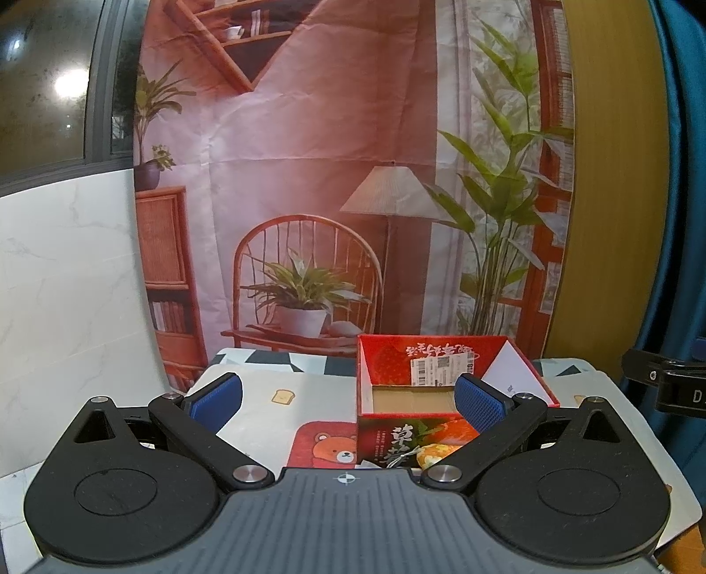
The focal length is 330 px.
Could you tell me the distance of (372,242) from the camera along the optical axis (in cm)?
78.4

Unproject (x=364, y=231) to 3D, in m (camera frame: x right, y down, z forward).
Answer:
(0.039, -0.149, 0.776)

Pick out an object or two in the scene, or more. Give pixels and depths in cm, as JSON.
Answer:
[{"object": "patterned cloth", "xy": [283, 398], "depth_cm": 61.6}, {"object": "white marble panel", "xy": [66, 287], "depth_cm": 78.8}, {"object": "red strawberry-print cardboard box", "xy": [450, 349], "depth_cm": 59.8}, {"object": "printed room backdrop", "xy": [336, 177], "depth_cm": 73.3}]

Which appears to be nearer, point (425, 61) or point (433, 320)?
point (425, 61)

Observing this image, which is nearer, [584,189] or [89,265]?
[584,189]

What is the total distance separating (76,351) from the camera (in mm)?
842

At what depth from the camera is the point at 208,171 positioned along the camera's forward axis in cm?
74.7

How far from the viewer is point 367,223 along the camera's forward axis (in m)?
0.769

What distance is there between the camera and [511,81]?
1.936 ft

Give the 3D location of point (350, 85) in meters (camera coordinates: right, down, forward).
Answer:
(0.006, -0.475, 0.645)

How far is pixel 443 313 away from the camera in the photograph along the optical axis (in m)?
0.836

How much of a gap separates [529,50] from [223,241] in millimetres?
938

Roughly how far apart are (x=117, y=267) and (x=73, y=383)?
1.502ft

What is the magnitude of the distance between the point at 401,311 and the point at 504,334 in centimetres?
29.6

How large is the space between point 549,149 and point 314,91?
0.581 m

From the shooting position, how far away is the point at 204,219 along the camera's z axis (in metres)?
0.795

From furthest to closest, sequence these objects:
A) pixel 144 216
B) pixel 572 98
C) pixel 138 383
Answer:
pixel 138 383, pixel 144 216, pixel 572 98

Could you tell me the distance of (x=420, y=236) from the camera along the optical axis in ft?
2.520
